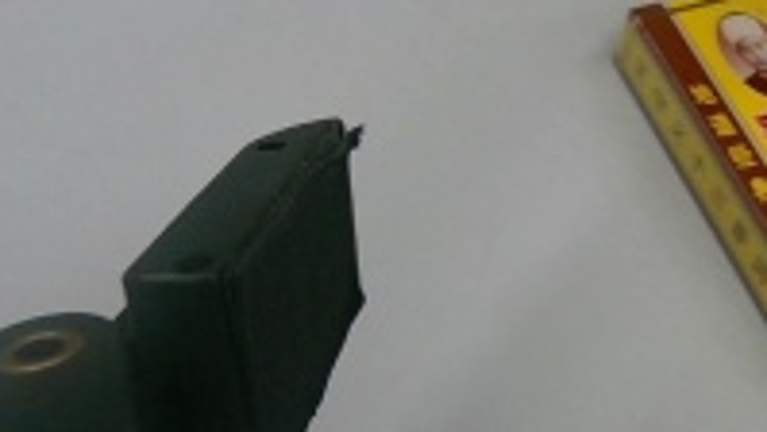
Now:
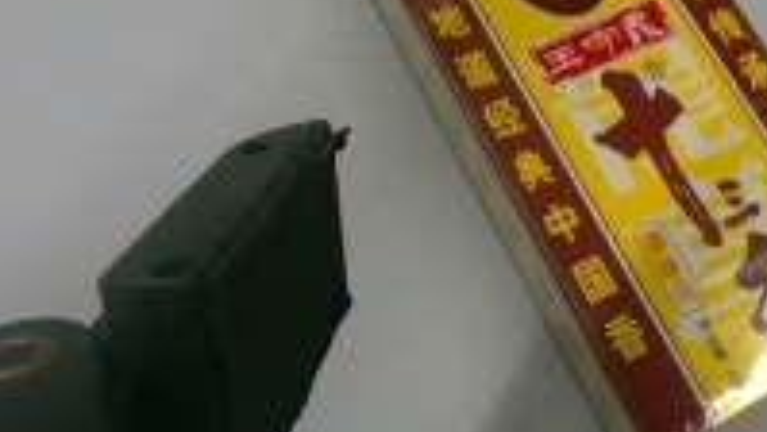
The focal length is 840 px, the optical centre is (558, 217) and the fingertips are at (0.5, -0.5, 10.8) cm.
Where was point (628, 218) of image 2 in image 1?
out of view
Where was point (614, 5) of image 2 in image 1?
out of view
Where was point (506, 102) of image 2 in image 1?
[743, 146]
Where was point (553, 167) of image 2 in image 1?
out of view
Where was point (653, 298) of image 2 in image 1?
out of view
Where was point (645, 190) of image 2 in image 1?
out of view
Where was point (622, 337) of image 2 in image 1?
out of view
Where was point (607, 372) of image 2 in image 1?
out of view
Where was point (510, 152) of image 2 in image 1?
[747, 177]
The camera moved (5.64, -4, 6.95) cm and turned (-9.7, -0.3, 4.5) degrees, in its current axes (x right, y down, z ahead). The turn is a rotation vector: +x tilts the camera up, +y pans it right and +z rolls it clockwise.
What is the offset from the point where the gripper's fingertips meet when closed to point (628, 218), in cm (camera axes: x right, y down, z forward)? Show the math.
In image 1: out of view, so can't triangulate
Estimated depth ≈ 14.2 cm
Right of the camera = (x - centre x) × depth / focal length = (628 - 558) × 14.2 / 840 = 1.2 cm
Down from the camera = (y - centre y) × depth / focal length = (218 - 217) × 14.2 / 840 = 0.0 cm
From the fingertips = (right, down, depth) - fingertips = (1.2, 0.0, 14.2) - (0.5, -0.5, 10.8) = (0.7, 0.5, 3.4) cm
Is that point where the fingertips would close? no
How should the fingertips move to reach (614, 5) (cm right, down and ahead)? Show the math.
In image 1: out of view, so can't triangulate
Estimated depth ≈ 15.8 cm
Right of the camera = (x - centre x) × depth / focal length = (614 - 558) × 15.8 / 840 = 1.1 cm
Down from the camera = (y - centre y) × depth / focal length = (5 - 217) × 15.8 / 840 = -4.0 cm
From the fingertips = (right, down, depth) - fingertips = (1.1, -4.0, 15.8) - (0.5, -0.5, 10.8) = (0.6, -3.5, 5.0) cm
Is that point where the fingertips would close? no
